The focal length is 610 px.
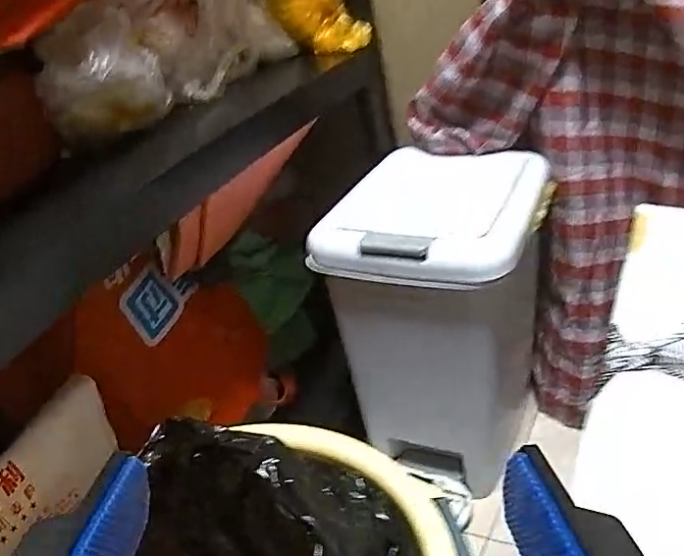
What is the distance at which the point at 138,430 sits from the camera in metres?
0.50

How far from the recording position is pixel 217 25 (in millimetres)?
594

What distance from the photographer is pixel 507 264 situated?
1.591 ft

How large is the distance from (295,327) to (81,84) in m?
0.45

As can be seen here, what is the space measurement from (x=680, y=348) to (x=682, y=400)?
2.02 inches

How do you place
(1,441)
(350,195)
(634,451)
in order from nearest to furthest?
(634,451)
(1,441)
(350,195)

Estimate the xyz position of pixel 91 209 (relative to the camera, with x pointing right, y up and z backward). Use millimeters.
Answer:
(-167, 47, -379)

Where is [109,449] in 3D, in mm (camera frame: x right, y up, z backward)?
(-191, -140, -458)

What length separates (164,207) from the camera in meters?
0.42

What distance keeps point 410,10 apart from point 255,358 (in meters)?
0.43

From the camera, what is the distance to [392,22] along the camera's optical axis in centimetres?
65.8

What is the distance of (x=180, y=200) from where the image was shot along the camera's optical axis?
428 millimetres

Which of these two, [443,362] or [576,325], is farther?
[576,325]

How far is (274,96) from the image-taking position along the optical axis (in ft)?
1.75

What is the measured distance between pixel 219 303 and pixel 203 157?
0.662ft

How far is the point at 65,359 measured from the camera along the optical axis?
0.45 metres

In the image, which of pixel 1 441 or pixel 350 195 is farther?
pixel 350 195

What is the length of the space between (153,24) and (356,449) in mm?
401

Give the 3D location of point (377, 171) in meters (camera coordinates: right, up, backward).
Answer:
(0.038, 0.115, -0.648)

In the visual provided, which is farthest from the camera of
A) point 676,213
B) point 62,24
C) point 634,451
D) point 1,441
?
point 676,213

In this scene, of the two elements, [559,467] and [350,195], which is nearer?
[350,195]

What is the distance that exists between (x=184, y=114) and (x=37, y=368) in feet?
0.87

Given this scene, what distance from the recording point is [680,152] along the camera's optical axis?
0.59 meters
